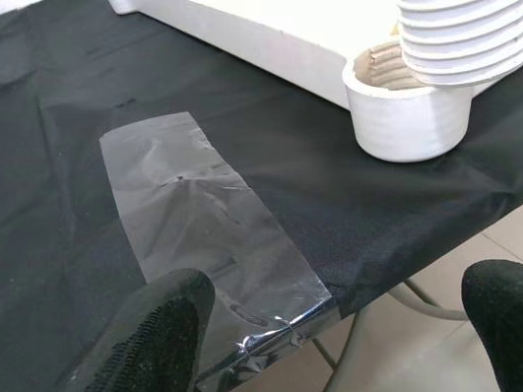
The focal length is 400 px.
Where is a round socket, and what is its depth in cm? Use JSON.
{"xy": [408, 112], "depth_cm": 17.0}
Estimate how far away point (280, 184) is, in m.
0.191
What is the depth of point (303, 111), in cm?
23.4
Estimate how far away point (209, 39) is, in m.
0.338
